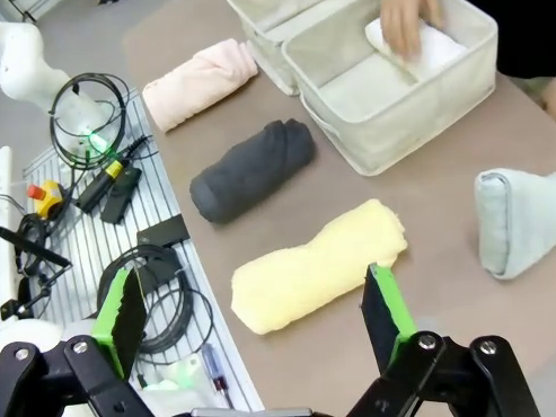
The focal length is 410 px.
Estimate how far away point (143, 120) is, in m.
1.093
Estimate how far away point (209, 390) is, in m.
0.636
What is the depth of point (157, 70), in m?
0.956
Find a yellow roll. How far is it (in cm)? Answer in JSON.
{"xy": [323, 265], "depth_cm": 48.8}
